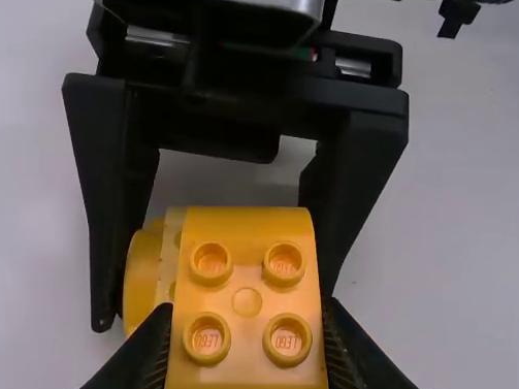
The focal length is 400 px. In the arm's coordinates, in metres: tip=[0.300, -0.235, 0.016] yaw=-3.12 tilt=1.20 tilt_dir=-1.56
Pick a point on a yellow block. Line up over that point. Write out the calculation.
Yellow block: at (247, 361)
Where the gripper would land: (247, 323)
Gap right in the image ≈ 0.000 m
Gap up in the image ≈ -0.012 m
Image right, in the arm's axes = (cos(yaw), sin(yaw)) = (cos(-3.12), sin(-3.12)) = (-1.000, -0.022)
Image up, in the arm's axes = (-sin(yaw), cos(yaw)) = (0.022, -1.000)
Move = gap right × image right + gap up × image up = 0.000 × (-1.000, -0.022) + (-0.012) × (0.022, -1.000) = (0.000, 0.012) m
Goal = tip + move = (0.300, -0.235) + (0.000, 0.012) = (0.300, -0.223) m
Distance to move = √(0.000² + 0.012²) = 0.012 m
Lined up to begin with (within 0.02 m)? 0.012 < 0.02, so yes
